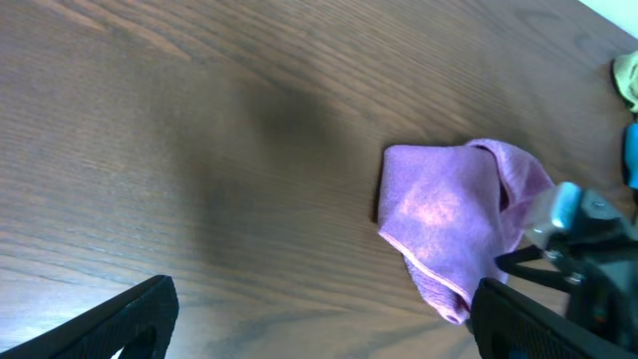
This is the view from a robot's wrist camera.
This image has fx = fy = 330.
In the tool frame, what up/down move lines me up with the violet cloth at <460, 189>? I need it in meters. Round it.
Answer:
Move 0.07 m down.
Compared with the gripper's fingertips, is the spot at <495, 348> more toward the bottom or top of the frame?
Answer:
The spot at <495, 348> is nearer the bottom of the frame than the gripper's fingertips.
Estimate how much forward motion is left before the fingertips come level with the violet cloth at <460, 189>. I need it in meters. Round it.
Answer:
0.20 m ahead.
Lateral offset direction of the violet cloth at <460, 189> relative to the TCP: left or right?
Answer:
I'm going with right.
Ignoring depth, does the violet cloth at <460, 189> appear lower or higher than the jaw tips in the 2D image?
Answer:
The violet cloth at <460, 189> is higher in the 2D image.
